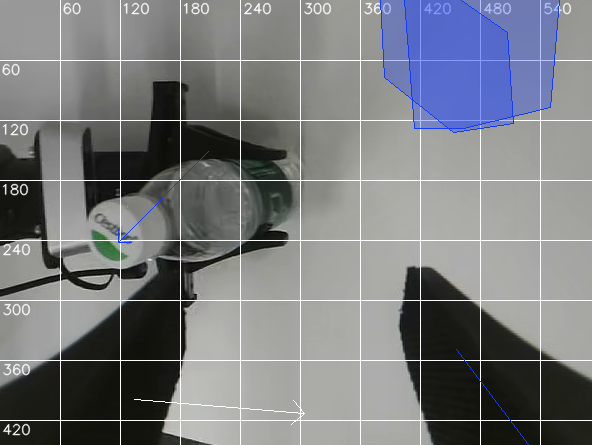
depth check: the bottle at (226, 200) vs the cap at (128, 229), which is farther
The bottle is more distant.
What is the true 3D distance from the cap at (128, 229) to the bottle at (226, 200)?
roughly 7 cm
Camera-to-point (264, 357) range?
43 cm from the camera.
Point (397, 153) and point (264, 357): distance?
Straight line: 22 cm.
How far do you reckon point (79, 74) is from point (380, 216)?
About 32 cm apart.
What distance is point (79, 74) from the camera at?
45 cm or so.
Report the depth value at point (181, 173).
Somewhere near 29 cm.
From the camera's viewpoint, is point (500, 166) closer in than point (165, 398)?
nope
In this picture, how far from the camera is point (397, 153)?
36 cm from the camera.
